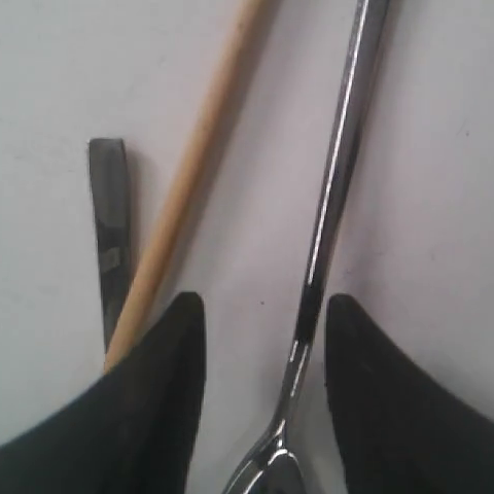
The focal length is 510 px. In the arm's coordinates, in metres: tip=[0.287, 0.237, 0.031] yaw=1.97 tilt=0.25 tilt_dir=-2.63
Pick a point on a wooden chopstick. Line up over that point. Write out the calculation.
Wooden chopstick: pixel (192, 164)
Going straight down, the gripper lands at: (263, 332)
Error right in the image: about -0.020 m
Error up in the image: about 0.045 m
Image right, in the arm's axes = (cos(yaw), sin(yaw)) = (cos(1.97), sin(1.97)) = (-0.389, 0.921)
Image up, in the arm's axes = (-sin(yaw), cos(yaw)) = (-0.921, -0.389)
Move = error right * image right + error up * image up = -0.020 * (-0.389, 0.921) + 0.045 * (-0.921, -0.389) = (-0.034, -0.036) m
Goal = tip + move = (0.287, 0.237) + (-0.034, -0.036) = (0.253, 0.201) m
Distance to move = sqrt((-0.034)^2 + (-0.036)^2) = 0.050 m
Lined up before moving (within 0.02 m)? 0.050 >= 0.02, so no
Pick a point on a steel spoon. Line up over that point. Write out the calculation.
Steel spoon: pixel (333, 195)
Going straight down, the gripper lands at: (263, 332)
Error right in the image: about 0.018 m
Error up in the image: about 0.038 m
Image right, in the arm's axes = (cos(yaw), sin(yaw)) = (cos(1.97), sin(1.97)) = (-0.389, 0.921)
Image up, in the arm's axes = (-sin(yaw), cos(yaw)) = (-0.921, -0.389)
Move = error right * image right + error up * image up = 0.018 * (-0.389, 0.921) + 0.038 * (-0.921, -0.389) = (-0.042, 0.002) m
Goal = tip + move = (0.287, 0.237) + (-0.042, 0.002) = (0.245, 0.239) m
Distance to move = sqrt((-0.042)^2 + 0.002^2) = 0.042 m
Lined up before moving (within 0.02 m)? 0.042 >= 0.02, so no
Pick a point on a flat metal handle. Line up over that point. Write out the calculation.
Flat metal handle: pixel (108, 225)
Going straight down, the gripper lands at: (263, 332)
Error right in the image: about -0.043 m
Error up in the image: about 0.028 m
Image right, in the arm's axes = (cos(yaw), sin(yaw)) = (cos(1.97), sin(1.97)) = (-0.389, 0.921)
Image up, in the arm's axes = (-sin(yaw), cos(yaw)) = (-0.921, -0.389)
Move = error right * image right + error up * image up = -0.043 * (-0.389, 0.921) + 0.028 * (-0.921, -0.389) = (-0.009, -0.050) m
Goal = tip + move = (0.287, 0.237) + (-0.009, -0.050) = (0.278, 0.187) m
Distance to move = sqrt((-0.009)^2 + (-0.050)^2) = 0.051 m
Lined up before moving (within 0.02 m)? 0.051 >= 0.02, so no
